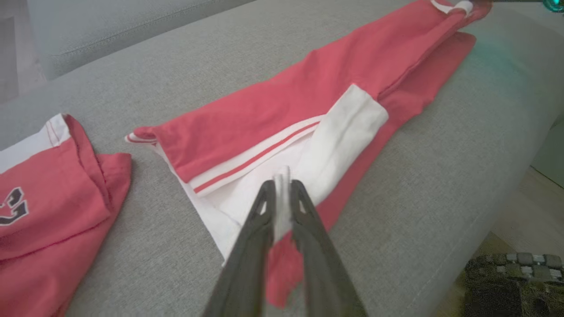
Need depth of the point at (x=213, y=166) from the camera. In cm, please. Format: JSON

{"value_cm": 16.3}

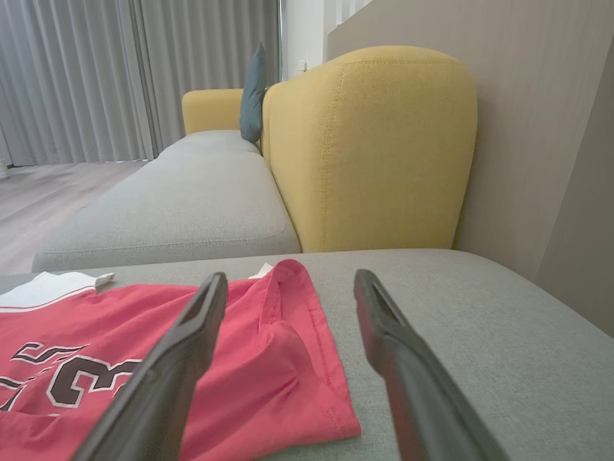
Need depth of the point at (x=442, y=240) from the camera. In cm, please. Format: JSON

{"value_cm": 66.3}

